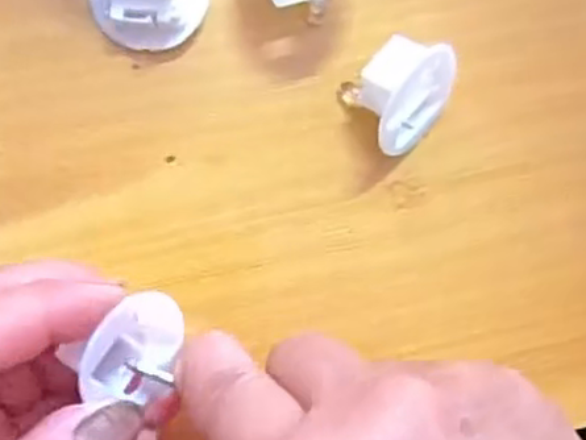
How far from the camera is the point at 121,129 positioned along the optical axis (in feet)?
0.86

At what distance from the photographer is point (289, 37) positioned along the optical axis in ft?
0.90

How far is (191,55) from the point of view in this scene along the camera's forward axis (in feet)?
0.88

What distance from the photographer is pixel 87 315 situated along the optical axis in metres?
0.21

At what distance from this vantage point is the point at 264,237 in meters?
0.27

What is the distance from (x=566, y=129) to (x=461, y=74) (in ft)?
0.12

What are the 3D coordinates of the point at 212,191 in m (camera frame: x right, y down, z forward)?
(-0.024, -0.008, 0.268)

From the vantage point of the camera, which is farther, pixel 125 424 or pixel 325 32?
pixel 325 32

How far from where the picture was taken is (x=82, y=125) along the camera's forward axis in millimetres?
262

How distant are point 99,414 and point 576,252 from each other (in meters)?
0.16

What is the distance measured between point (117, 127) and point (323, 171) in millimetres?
61

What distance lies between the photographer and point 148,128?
0.27 m

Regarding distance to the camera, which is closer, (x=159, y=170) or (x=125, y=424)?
(x=125, y=424)

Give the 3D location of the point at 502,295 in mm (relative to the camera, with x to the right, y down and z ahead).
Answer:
(63, 23, 282)

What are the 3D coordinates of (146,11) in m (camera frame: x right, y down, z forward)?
(-0.040, -0.057, 0.256)

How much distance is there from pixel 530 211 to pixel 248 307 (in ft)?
0.30

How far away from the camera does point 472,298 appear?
0.28 m

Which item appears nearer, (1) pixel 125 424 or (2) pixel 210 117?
(1) pixel 125 424

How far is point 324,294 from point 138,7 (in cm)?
9.7

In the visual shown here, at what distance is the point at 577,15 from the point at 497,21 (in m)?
0.03

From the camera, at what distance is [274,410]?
195 mm
